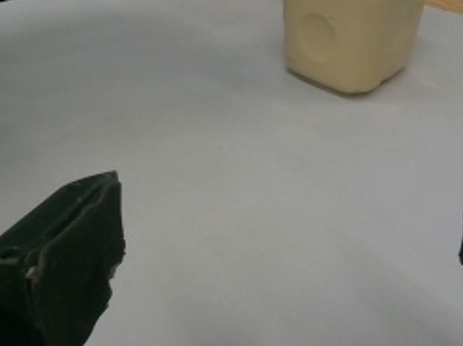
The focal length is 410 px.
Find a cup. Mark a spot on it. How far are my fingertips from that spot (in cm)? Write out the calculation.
Where the fingertips would meet: pixel (282, 195), depth ≈ 11.2 cm
Cup: pixel (357, 12), depth ≈ 25.3 cm
Ahead = object depth - fingertip depth = 25.3 - 11.2 = 14.1 cm
Right of the fingertips ≈ 5.7 cm
Down from the fingertips ≈ -10.6 cm
Total distance = sqrt(ahead^2 + right^2 + down^2) = sqrt(14.1^2 + 5.7^2 + (-10.6)^2) = 18.5 cm
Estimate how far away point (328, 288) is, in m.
0.188
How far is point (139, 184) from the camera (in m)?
0.246
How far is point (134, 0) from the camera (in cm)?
46.3
